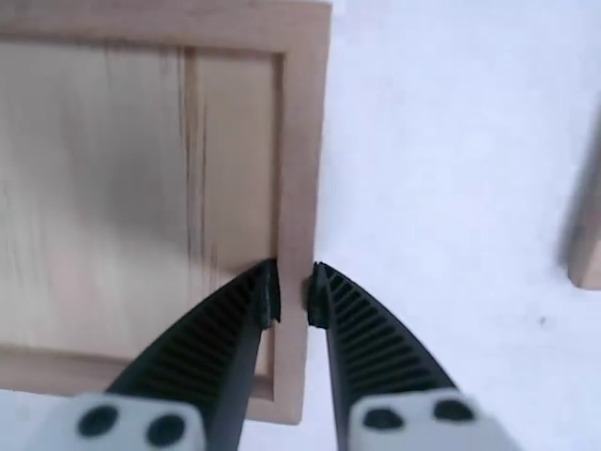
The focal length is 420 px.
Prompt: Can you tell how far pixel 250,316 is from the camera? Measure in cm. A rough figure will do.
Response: From the lens, pixel 250,316 is about 11 cm away.

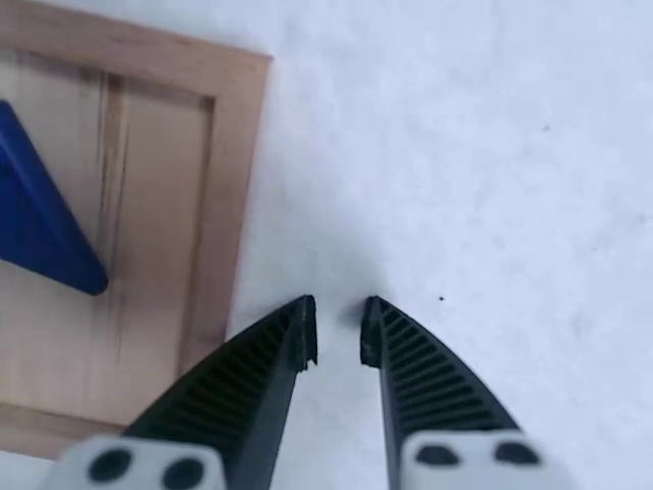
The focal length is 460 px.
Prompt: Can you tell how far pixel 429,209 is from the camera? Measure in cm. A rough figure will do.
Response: From the lens, pixel 429,209 is about 13 cm away.

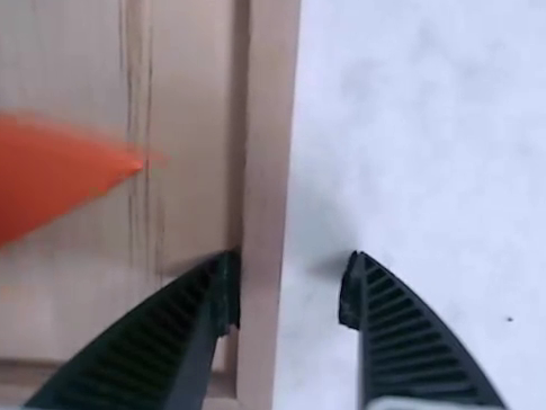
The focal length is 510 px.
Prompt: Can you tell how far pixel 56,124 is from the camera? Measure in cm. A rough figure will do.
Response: From the lens, pixel 56,124 is about 11 cm away.

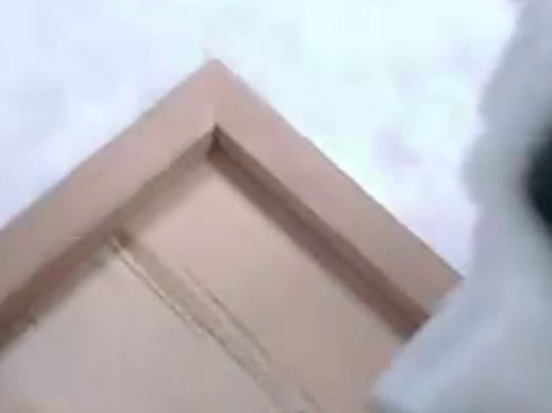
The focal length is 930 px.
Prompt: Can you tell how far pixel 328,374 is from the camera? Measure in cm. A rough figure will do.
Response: From the lens, pixel 328,374 is about 16 cm away.

